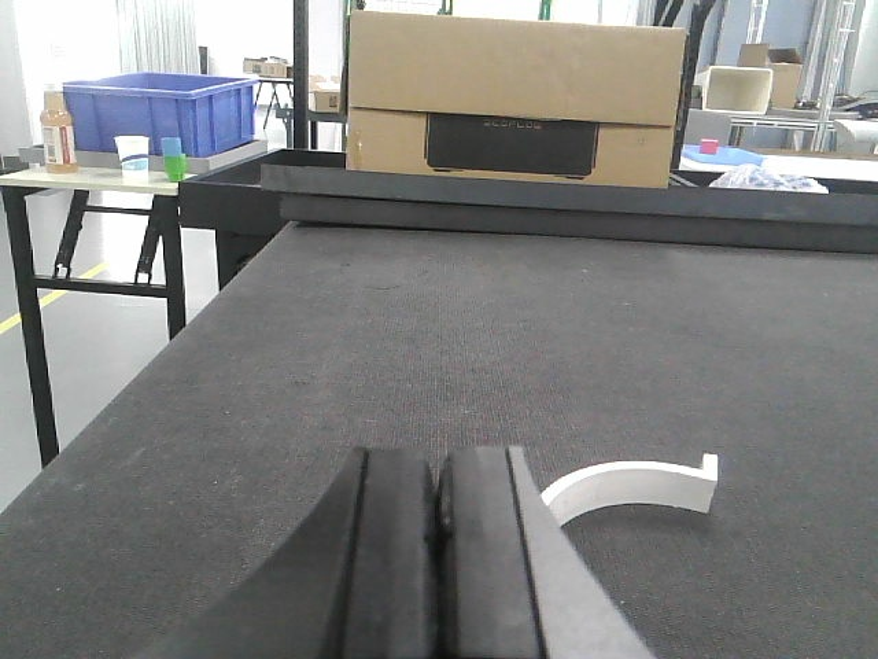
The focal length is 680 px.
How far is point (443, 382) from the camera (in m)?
0.518
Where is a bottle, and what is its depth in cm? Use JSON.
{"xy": [56, 131], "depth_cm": 136.0}
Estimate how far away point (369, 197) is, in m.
0.943
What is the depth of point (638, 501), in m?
0.387
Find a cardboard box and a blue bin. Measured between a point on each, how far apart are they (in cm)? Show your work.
Cardboard box: pixel (515, 95), depth ≈ 92.7 cm
Blue bin: pixel (157, 110), depth ≈ 144.0 cm
Offset across the image ≈ 69.8 cm
Depth offset = 144.0 - 92.7 = 51.3 cm
Straight-line distance = sqrt(offset across the image^2 + depth offset^2) = sqrt(69.8^2 + 51.3^2) = 86.6 cm
